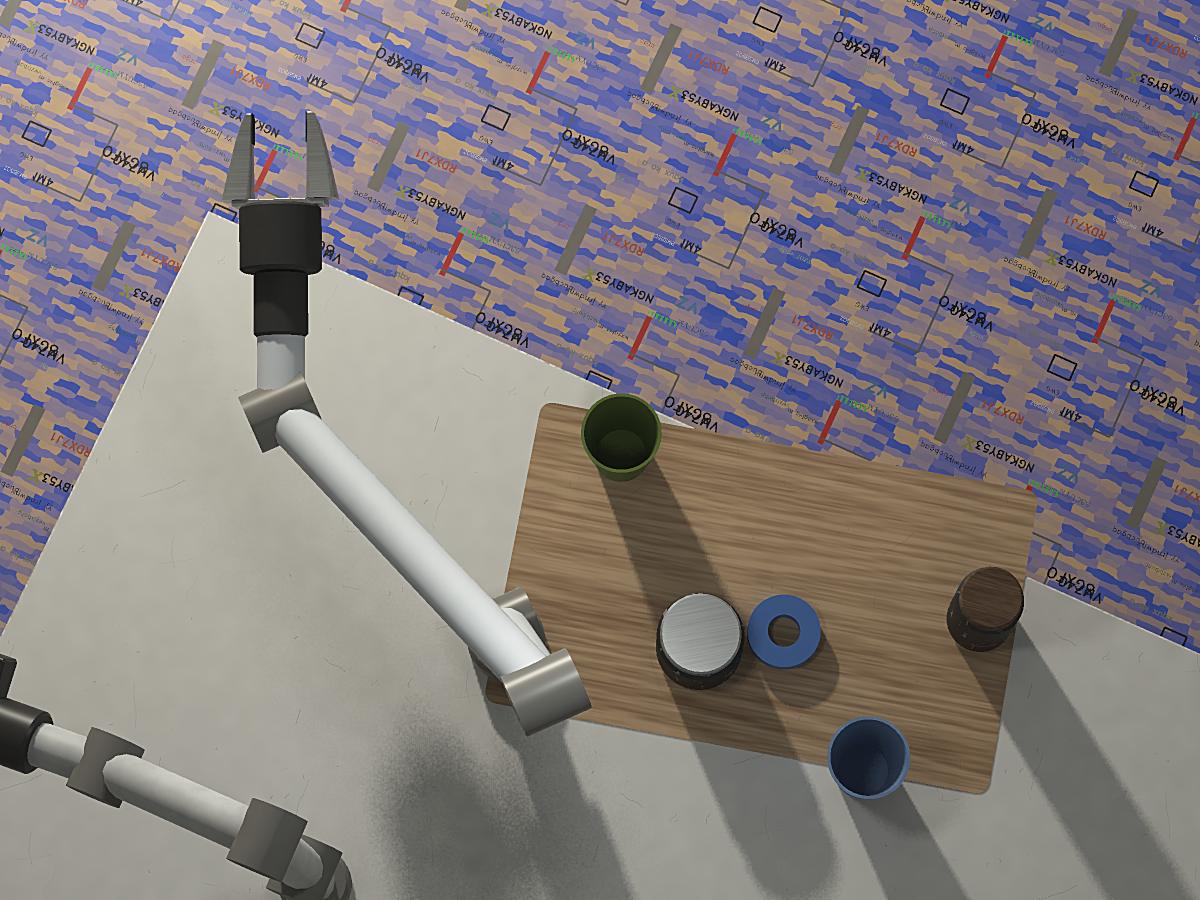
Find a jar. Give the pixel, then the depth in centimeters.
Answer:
(699, 641), 398.8 centimeters

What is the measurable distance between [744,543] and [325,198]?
0.561m

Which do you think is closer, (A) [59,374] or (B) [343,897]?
(B) [343,897]

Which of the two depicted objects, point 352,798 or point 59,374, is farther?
point 59,374

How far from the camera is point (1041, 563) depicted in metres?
4.824

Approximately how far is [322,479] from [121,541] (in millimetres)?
371

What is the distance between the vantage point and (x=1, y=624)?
4.817 meters

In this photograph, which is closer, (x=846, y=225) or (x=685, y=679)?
(x=685, y=679)

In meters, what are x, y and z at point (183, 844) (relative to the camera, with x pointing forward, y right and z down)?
(4.051, -0.407, 0.385)

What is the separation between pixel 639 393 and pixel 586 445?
2.806 feet

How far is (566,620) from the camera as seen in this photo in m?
4.090

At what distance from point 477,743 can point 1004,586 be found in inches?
21.34

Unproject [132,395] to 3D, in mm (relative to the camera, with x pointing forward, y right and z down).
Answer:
(4137, -466, -54)

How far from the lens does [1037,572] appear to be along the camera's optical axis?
4.822m

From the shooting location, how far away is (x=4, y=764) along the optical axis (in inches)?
150.29

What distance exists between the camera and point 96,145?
4.925 metres

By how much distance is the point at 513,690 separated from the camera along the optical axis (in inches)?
143.38

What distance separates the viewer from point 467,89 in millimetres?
4936
